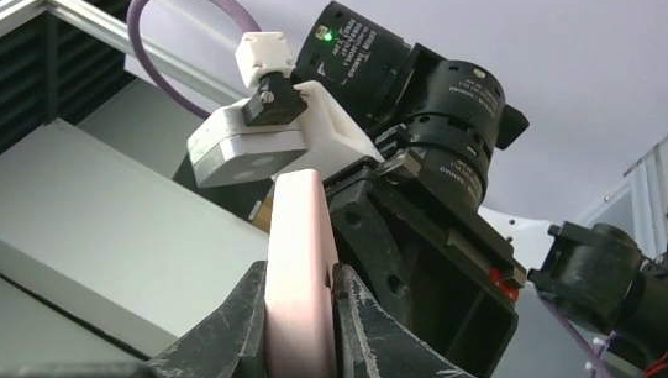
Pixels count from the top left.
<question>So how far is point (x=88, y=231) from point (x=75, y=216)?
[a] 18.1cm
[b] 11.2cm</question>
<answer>[b]</answer>
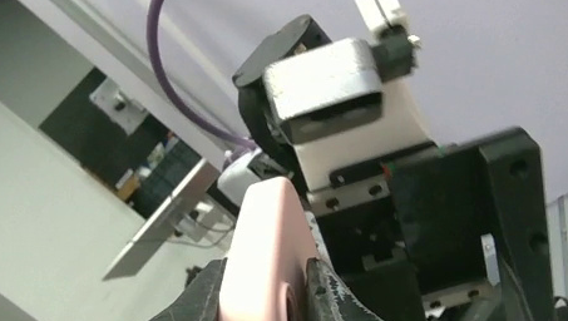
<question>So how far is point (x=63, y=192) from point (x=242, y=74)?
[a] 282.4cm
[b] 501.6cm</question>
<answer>[a]</answer>
